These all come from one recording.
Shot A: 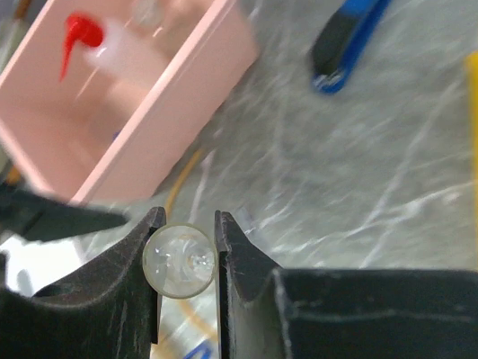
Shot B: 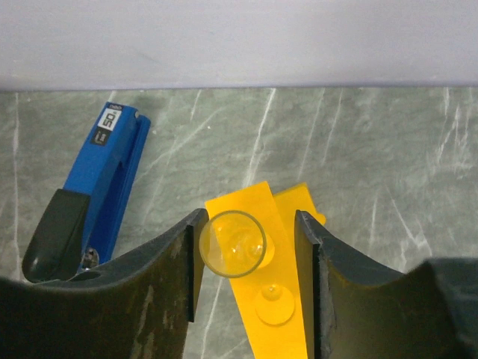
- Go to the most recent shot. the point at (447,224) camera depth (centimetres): 26
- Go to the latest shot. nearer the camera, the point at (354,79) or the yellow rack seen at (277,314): yellow rack seen at (277,314)
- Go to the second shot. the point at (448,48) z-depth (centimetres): 24
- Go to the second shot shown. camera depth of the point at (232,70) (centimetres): 28
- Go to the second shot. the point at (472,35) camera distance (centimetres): 22
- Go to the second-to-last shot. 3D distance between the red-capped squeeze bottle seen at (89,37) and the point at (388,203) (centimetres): 36
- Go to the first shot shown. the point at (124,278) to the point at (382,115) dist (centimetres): 39
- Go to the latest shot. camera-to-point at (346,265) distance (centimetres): 8
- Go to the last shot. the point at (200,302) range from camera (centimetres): 26
